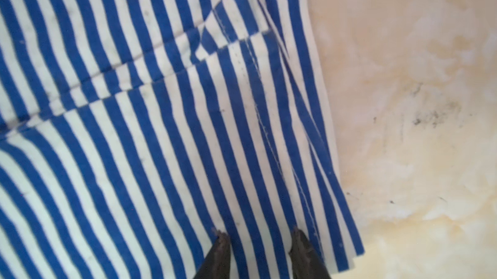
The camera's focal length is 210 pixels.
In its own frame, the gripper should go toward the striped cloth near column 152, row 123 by 5 cm to the left and 5 cm up.
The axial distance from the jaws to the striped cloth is 2 cm.
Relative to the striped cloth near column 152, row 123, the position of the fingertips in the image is lower.
